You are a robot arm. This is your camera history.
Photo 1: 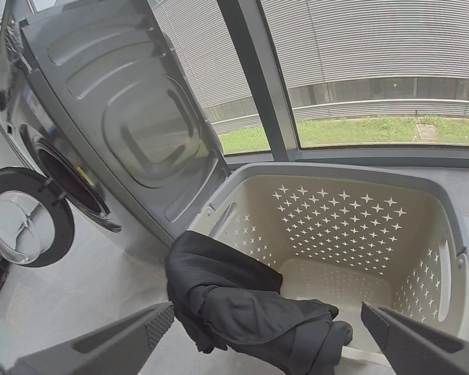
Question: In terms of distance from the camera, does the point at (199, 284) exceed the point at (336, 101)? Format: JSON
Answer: {"value": false}

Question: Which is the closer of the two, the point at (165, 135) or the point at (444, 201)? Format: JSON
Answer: {"value": "point at (444, 201)"}

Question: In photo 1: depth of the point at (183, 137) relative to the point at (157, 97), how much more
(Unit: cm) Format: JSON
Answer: {"value_cm": 7.8}

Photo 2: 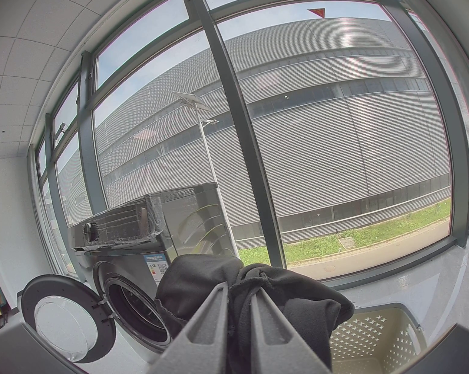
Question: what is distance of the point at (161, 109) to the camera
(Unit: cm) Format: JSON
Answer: {"value_cm": 102.8}

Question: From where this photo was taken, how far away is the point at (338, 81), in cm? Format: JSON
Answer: {"value_cm": 69.0}

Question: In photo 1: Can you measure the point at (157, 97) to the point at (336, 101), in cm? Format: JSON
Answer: {"value_cm": 58.8}

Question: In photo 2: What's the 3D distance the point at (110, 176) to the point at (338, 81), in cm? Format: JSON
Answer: {"value_cm": 186.8}

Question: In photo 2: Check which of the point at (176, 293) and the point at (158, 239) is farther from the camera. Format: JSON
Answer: {"value": "point at (158, 239)"}

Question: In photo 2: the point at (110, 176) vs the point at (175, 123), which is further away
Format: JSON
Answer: {"value": "point at (110, 176)"}

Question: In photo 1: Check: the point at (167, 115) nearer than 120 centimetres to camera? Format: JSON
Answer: {"value": true}

